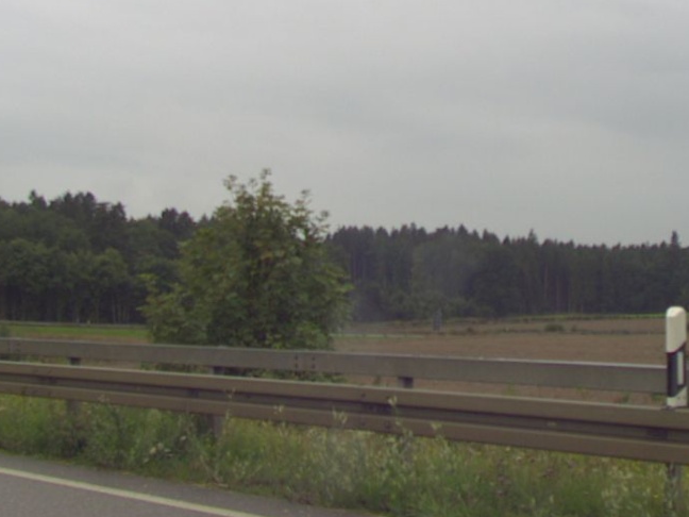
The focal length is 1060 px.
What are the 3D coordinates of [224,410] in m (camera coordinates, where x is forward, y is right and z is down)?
(8.25, -0.94, 1.15)

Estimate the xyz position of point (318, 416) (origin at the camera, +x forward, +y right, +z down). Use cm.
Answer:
(758, -19, 110)

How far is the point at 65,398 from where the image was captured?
9.56 metres

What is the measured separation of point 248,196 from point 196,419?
7.35 m

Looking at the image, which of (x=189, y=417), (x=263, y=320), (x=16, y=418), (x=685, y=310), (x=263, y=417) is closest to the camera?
(x=685, y=310)

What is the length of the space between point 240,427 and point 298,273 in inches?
274

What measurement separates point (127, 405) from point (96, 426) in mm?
396

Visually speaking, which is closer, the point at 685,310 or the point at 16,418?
the point at 685,310

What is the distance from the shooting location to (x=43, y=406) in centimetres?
1105

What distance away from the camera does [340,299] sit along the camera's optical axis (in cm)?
1567

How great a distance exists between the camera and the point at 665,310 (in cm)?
606

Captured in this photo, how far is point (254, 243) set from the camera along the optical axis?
52.4ft

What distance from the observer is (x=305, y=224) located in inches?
634

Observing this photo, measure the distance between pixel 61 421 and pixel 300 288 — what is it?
5426 millimetres

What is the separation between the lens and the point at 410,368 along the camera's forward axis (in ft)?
24.4

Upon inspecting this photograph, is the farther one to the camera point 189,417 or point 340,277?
point 340,277

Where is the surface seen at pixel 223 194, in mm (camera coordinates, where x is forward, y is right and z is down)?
(16089, -1834, -953)

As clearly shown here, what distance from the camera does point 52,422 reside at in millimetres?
9087

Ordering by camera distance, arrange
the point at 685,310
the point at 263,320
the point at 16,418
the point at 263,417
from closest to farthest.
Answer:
the point at 685,310
the point at 263,417
the point at 16,418
the point at 263,320

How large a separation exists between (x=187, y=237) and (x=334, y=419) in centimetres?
889

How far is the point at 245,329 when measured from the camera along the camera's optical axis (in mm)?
15292

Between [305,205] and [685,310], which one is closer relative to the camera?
[685,310]

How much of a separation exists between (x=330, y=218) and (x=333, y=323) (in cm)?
166
